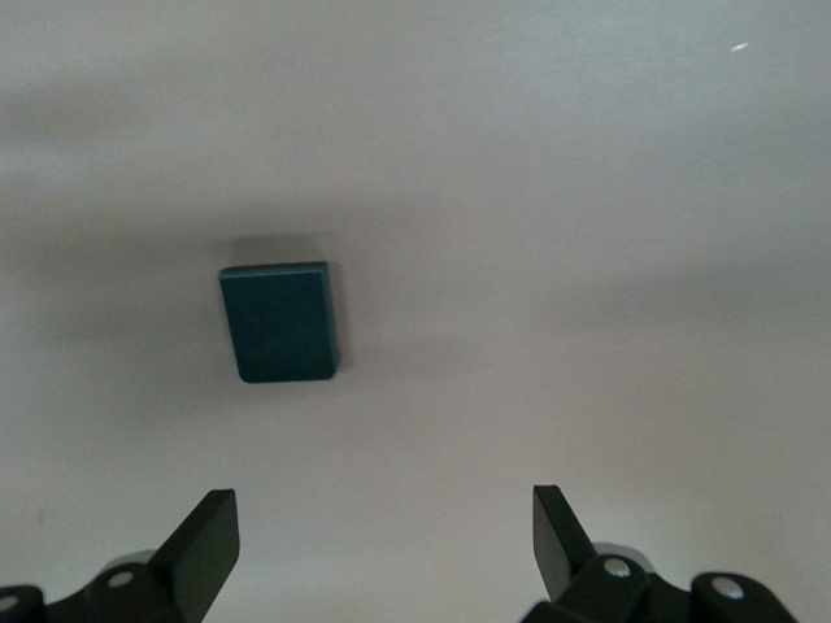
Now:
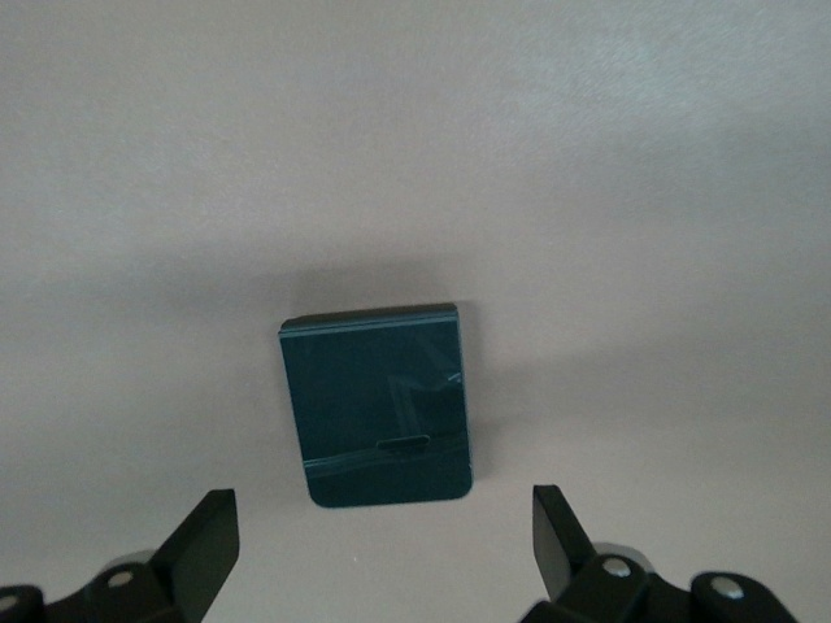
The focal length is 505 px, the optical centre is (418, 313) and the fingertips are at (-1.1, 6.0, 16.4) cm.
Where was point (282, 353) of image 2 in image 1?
[222, 291]
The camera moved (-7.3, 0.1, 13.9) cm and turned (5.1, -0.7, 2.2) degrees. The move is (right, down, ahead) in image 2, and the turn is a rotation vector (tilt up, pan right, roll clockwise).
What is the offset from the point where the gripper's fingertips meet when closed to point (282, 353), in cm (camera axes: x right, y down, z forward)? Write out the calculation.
In image 1: (222, 291)
Lens distortion: small
Corrected for the turn = (222, 291) rotated by (-5.1, 0.7, -2.2) degrees = (229, 343)
Shift in x = 229 - 282 = -53 px
Pixels from centre = 229 - 418 = -189 px
Depth = (focal length * move right - pixels from centre * move ahead) / shift = (505 * (-7.3) - (-189) * 13.9) / (-53) = (-3686.5 - (-2627.1)) / (-53) = -1059.4 / (-53) = 20.0 cm
Right of the camera = (x - centre x) * depth / focal length = (282 - 418) * 20.0 / 505 = -5.4 cm
Down from the camera = (y - centre y) * depth / focal length = (353 - 313) * 20.0 / 505 = 1.6 cm
Offset = (right, down, depth) - fingertips = (-5.4, 1.6, 20.0) - (-1.1, 6.0, 16.4) = (-4.3, -4.4, 3.6) cm
Between the fingers? no
